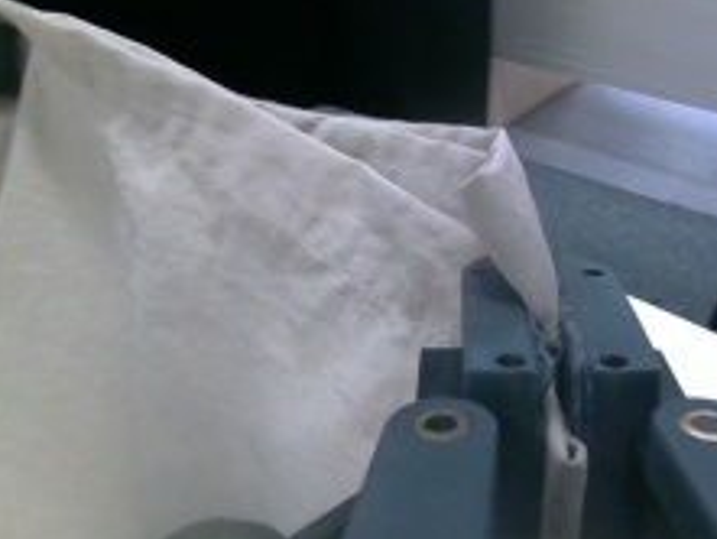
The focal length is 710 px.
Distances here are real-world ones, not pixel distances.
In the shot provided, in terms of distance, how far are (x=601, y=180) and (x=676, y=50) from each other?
40.9 cm

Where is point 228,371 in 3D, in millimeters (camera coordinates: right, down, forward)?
(-28, 23, 165)

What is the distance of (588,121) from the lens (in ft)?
6.256

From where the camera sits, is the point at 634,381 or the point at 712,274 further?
the point at 712,274

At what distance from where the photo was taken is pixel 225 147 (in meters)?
0.175

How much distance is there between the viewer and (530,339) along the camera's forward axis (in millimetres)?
86

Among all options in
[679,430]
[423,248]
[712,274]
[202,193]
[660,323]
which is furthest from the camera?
[712,274]

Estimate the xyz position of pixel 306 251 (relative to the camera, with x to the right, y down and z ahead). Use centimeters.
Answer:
(-1.1, -0.4, 16.2)

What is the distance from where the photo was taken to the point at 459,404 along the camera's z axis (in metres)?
0.072

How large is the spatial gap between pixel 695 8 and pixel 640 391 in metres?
1.497

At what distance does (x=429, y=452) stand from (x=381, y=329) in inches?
3.24

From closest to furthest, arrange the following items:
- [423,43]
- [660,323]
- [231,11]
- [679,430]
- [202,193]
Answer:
[679,430], [202,193], [660,323], [231,11], [423,43]

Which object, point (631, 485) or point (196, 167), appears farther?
point (196, 167)

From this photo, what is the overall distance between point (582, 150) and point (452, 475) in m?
1.941

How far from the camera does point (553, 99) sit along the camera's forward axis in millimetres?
2013

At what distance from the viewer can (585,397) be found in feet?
0.253

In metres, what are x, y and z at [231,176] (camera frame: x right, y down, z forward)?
(-0.029, -0.022, 0.173)

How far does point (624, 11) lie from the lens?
1440mm

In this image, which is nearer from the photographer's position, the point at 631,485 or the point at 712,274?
the point at 631,485

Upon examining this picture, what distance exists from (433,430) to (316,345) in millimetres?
86

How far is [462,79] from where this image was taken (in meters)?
1.289

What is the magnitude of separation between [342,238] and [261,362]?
3.3 cm

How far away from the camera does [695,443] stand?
0.063 m
